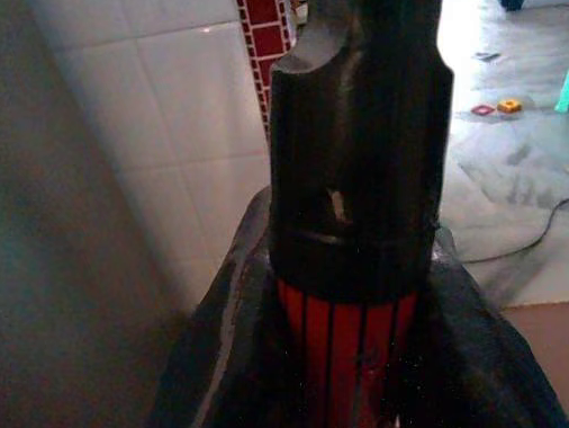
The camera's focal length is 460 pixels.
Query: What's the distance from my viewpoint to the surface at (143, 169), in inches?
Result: 35.3 inches.
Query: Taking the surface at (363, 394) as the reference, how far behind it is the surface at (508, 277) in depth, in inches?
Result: 41.7 inches.
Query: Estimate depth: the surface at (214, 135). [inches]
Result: 33.1 inches.
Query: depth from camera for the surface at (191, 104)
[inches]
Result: 31.8 inches.
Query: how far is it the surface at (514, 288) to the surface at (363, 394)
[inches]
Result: 46.2 inches.
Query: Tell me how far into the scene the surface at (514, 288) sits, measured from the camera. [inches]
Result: 43.1 inches.
